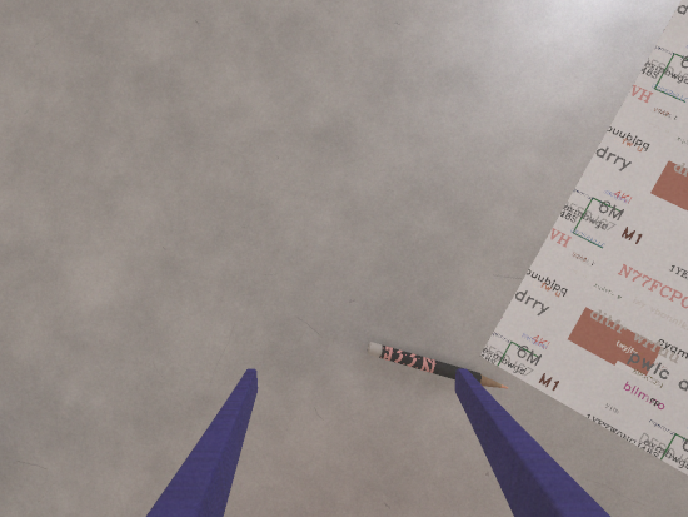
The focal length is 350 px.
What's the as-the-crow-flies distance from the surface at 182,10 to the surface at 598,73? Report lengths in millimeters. 306 mm
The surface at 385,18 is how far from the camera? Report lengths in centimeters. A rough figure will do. 25 cm
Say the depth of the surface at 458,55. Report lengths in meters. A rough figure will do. 0.25 m
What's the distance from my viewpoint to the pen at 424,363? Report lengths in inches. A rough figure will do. 9 in
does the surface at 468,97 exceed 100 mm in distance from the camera Yes
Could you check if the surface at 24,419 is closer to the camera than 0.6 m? Yes
